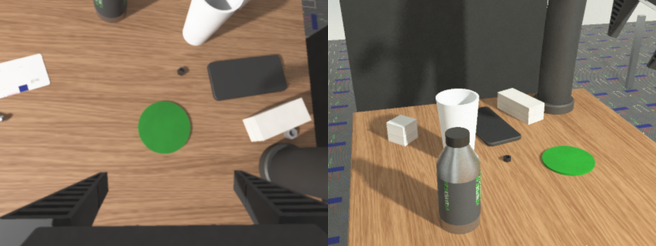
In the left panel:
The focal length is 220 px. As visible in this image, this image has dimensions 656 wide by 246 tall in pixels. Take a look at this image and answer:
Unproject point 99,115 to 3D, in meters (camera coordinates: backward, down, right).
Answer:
(-0.362, -0.013, -0.105)

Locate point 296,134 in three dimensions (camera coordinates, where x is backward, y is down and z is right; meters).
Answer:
(-0.407, 0.022, 0.243)

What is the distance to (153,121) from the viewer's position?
1.219 feet

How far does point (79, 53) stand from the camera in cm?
36.9

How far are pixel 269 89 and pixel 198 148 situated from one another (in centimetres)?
17.6

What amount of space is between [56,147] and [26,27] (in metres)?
0.204

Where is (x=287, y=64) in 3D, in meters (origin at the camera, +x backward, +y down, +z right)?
(-0.436, -0.116, 0.244)

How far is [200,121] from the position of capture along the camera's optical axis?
390 millimetres

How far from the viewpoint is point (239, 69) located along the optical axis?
407 millimetres

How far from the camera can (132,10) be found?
39.5 centimetres

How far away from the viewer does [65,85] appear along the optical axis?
1.175 feet

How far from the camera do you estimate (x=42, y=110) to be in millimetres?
347

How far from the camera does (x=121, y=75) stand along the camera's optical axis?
37.6 cm

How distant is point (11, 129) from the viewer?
0.336 metres

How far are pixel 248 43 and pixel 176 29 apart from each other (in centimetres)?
14.4
